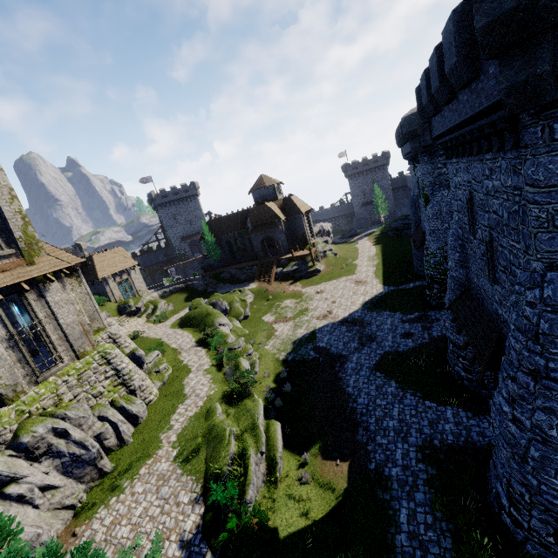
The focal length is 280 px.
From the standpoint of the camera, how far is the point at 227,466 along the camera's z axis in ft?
42.0

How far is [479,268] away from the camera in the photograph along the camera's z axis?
1284 cm

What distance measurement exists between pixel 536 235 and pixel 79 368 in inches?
885

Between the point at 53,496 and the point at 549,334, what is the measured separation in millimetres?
20649

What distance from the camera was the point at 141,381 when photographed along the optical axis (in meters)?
19.8

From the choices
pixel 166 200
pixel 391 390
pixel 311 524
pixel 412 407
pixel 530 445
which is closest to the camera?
pixel 530 445

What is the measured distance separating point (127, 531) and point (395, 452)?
1284cm

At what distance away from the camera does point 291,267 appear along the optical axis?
43.5 m

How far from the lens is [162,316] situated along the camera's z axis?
119ft

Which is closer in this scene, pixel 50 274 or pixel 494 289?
pixel 494 289

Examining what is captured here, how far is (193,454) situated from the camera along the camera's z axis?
1452cm

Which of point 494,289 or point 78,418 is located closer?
point 494,289

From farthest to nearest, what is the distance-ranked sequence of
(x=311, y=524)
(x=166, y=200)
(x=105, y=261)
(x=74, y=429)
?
(x=166, y=200) > (x=105, y=261) > (x=74, y=429) > (x=311, y=524)

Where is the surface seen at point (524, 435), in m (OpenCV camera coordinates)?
(7.62, 4.86, 8.66)

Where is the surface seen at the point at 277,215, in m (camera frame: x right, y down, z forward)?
(-0.22, -10.45, 46.12)

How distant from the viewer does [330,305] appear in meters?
32.7

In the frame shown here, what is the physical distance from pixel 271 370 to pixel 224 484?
11.1 m

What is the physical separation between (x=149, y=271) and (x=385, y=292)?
53.6 meters

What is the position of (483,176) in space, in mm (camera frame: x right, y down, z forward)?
(7546, -3781, 10297)

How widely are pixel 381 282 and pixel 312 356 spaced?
16.2m

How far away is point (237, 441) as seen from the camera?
14492mm

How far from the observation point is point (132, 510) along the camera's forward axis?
12.9m
